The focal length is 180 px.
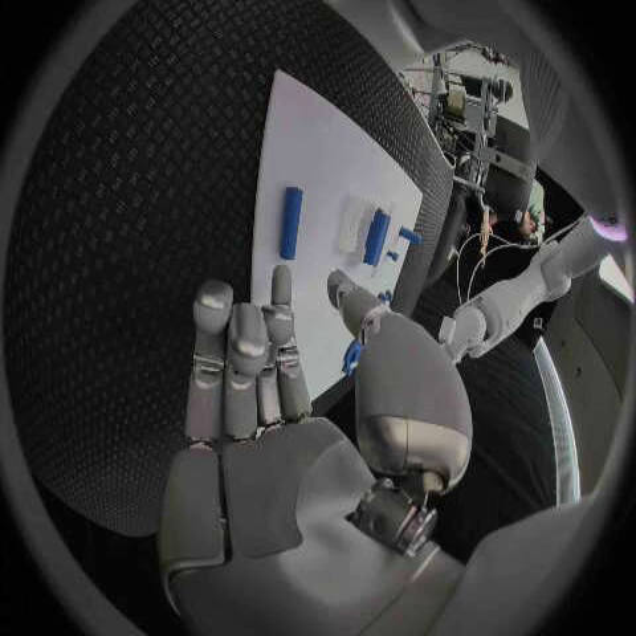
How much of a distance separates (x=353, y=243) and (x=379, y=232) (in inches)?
1.44

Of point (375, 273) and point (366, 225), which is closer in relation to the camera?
point (366, 225)

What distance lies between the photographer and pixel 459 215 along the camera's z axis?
1.040m

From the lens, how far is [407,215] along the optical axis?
1.021ft

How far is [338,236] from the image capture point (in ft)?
0.672

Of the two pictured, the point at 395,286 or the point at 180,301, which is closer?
the point at 180,301

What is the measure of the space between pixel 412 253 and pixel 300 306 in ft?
1.241

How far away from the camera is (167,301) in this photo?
11.2cm

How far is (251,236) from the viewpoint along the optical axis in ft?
0.460

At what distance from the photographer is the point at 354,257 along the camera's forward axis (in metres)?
0.247

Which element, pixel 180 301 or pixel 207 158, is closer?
pixel 207 158

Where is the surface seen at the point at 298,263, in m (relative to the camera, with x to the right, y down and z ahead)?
(-0.015, -0.045, 0.183)

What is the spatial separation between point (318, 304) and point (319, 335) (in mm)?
52

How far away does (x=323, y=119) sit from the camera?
4.97 inches

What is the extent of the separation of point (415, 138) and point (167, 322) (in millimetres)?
416

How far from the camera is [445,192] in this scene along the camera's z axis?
468 millimetres

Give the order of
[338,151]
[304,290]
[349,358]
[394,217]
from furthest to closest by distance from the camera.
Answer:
[349,358], [394,217], [304,290], [338,151]

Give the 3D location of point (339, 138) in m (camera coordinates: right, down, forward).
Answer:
(0.027, -0.144, 0.145)

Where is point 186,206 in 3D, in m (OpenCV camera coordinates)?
(-0.087, -0.061, 0.096)

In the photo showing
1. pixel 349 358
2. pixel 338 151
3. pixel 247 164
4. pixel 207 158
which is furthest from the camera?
pixel 349 358

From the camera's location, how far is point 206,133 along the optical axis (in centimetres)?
8.2

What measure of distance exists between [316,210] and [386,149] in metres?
0.145

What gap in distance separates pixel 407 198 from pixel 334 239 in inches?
8.06
